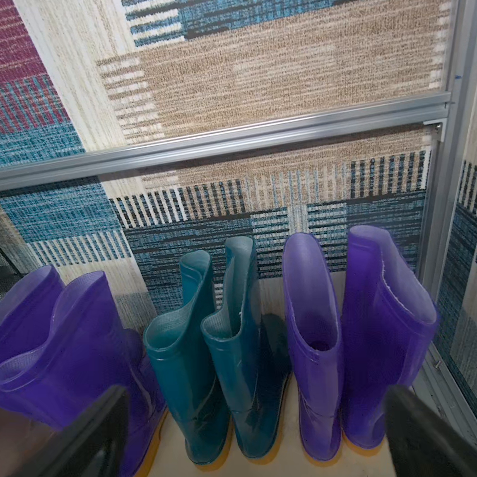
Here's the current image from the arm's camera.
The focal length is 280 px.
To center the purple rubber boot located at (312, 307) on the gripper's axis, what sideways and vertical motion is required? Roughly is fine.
Move the gripper 51 mm right and 79 mm down.
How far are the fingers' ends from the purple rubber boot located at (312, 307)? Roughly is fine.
The gap is 177 mm.
